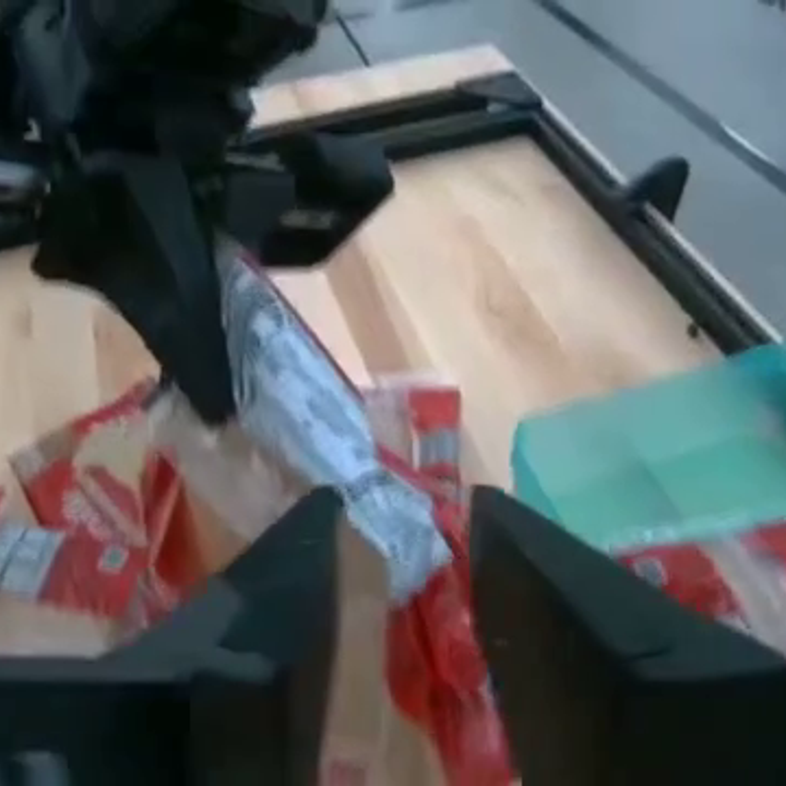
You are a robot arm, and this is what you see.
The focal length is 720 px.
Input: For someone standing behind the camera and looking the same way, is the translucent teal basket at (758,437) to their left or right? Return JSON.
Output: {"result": "right"}
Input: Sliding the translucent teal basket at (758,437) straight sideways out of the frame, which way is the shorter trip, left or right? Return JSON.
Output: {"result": "right"}
